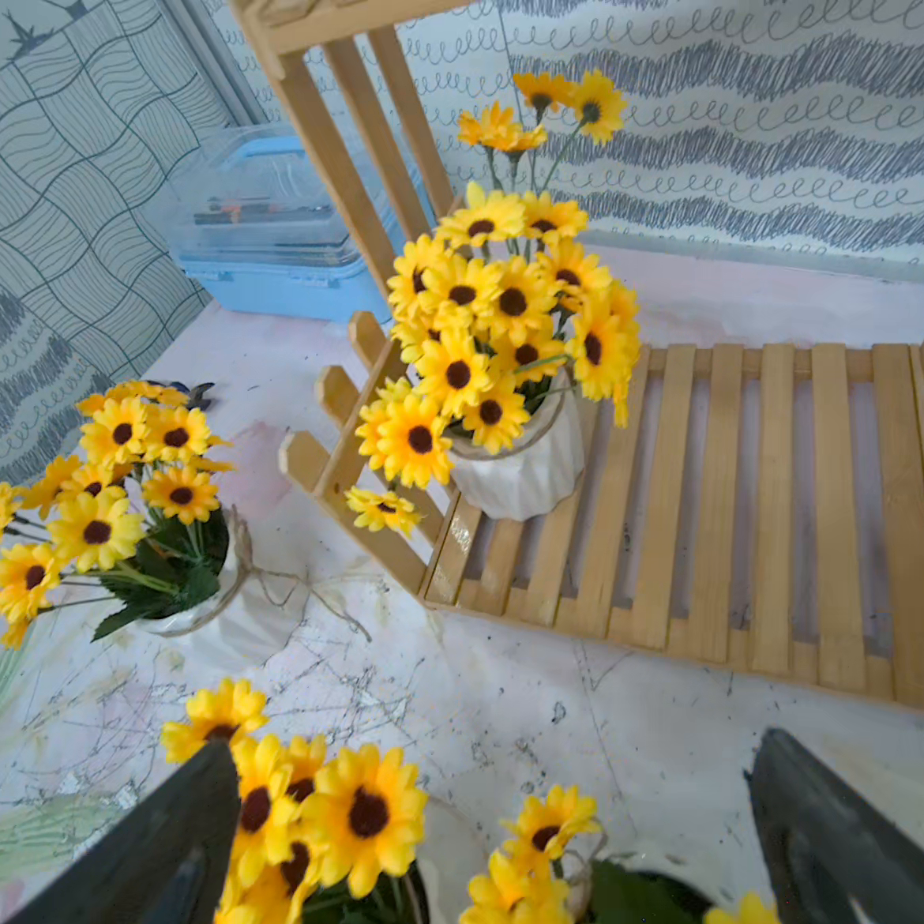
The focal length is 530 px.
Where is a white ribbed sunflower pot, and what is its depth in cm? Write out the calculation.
Location: (518, 482)
Opposite edges: (462, 492), (582, 439)
Size in the image = √((582 - 462)² + (492 - 439)²) = 131 px
Real size ≈ 8.1 cm
Distance from the camera = focal length × real size / size in the image = 530 × 8.1 / 131 = 32.8 cm
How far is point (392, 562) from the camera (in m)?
0.314
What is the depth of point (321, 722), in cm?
34.2
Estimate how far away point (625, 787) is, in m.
0.275
